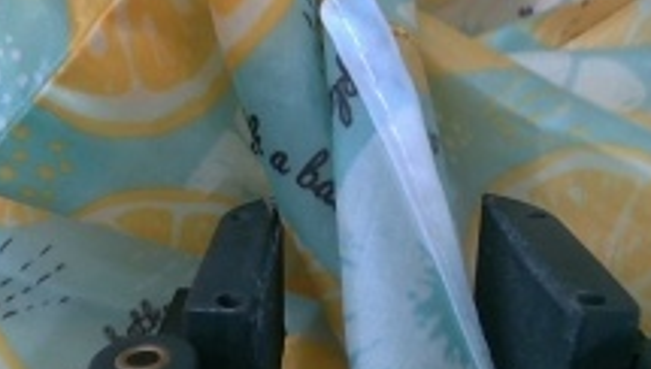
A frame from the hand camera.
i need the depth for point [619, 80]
The camera is separated from point [619, 80] by 0.126 m.
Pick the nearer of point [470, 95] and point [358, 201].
When point [470, 95] and point [358, 201] are compared by distance to the camera, the closer is point [358, 201].
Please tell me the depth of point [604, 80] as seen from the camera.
The scene depth at point [604, 80] is 0.126 m.
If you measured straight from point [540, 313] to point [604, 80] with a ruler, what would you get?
Point [540, 313] and point [604, 80] are 0.066 m apart.
